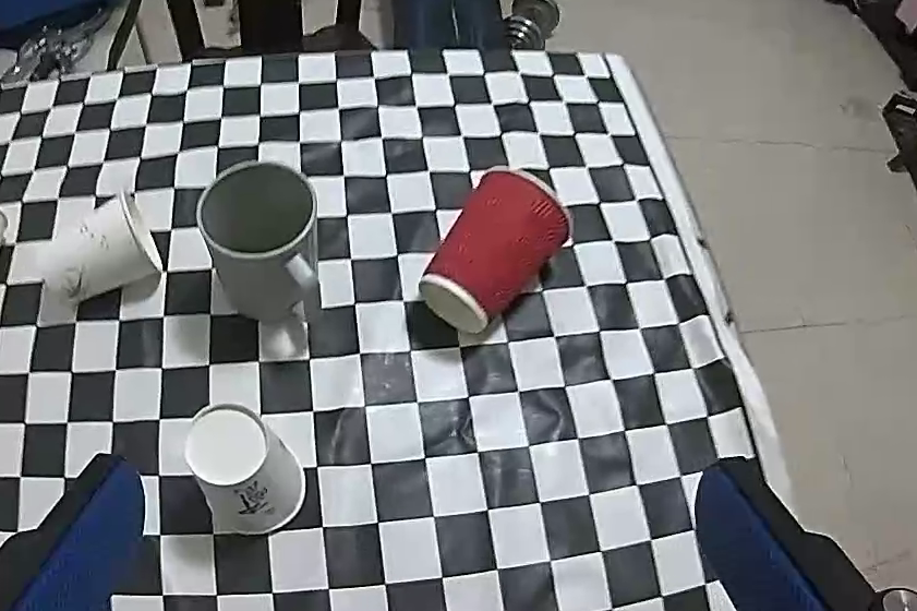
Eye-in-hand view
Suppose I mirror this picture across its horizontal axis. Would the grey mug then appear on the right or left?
left
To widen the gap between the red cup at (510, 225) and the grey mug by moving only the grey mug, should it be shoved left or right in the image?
left
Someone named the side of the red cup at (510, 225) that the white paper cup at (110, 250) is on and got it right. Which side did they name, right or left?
left
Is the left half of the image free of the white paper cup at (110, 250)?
no
